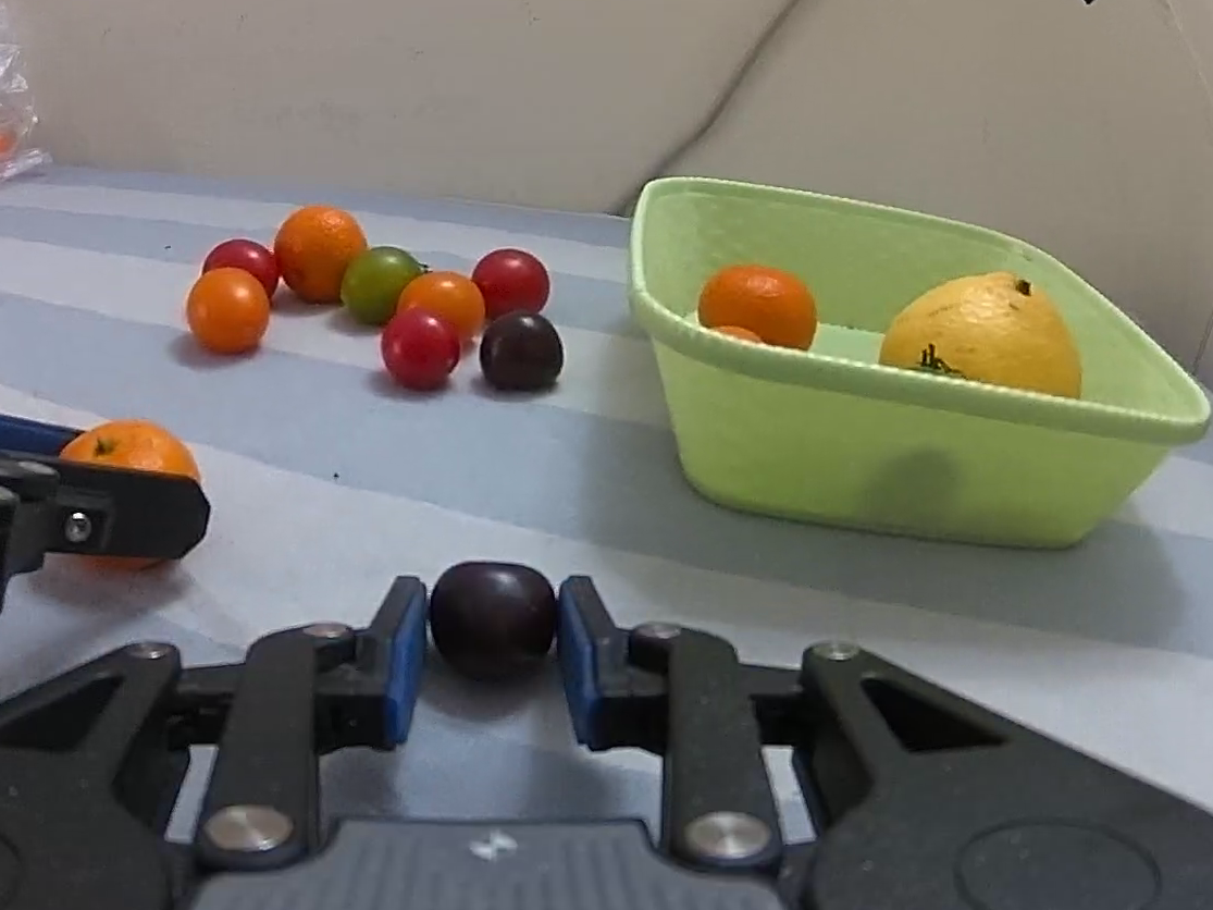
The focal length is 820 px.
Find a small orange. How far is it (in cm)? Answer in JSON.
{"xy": [317, 243], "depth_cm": 29.6}
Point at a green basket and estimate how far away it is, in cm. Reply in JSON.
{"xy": [824, 434], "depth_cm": 17.5}
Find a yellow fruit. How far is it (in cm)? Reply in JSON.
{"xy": [981, 327], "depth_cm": 18.8}
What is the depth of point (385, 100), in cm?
47.5
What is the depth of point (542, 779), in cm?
13.6
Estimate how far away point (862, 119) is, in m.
0.401
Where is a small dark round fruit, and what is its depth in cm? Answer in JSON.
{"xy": [492, 616], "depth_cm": 13.3}
